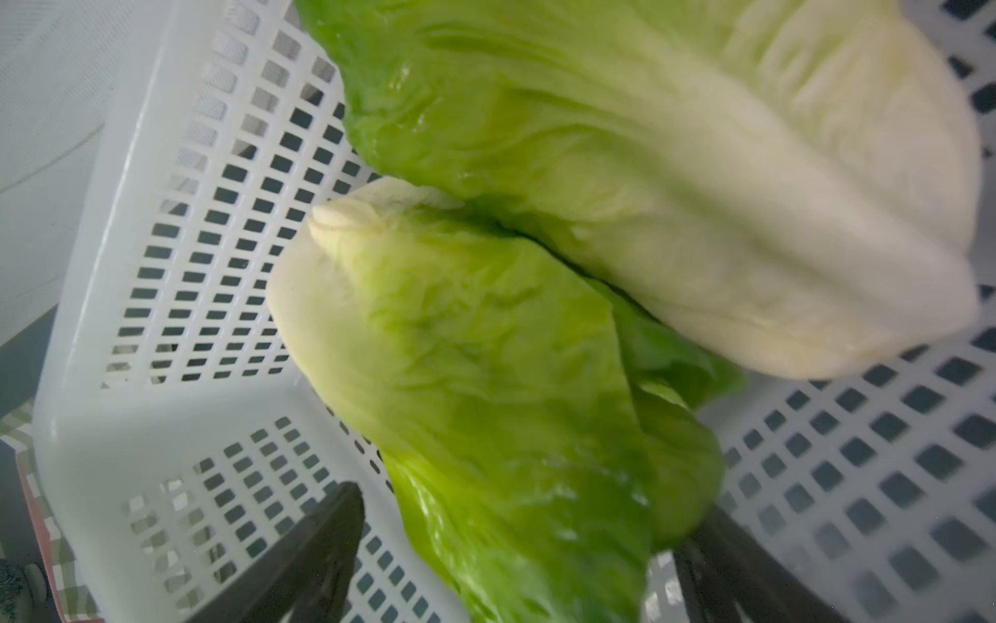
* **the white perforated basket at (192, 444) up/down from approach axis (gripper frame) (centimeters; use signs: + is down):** 6.3
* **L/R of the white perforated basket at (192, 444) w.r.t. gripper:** left
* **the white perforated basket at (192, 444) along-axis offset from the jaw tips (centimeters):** 7.7
